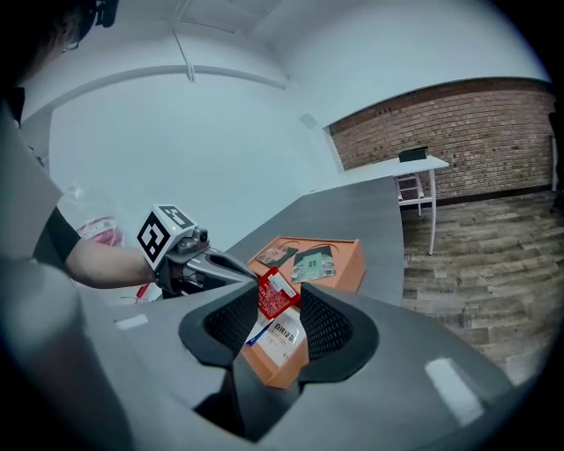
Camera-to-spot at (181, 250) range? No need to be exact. 152 mm
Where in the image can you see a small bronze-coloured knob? This photo doesn't show any small bronze-coloured knob.
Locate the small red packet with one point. (272, 288)
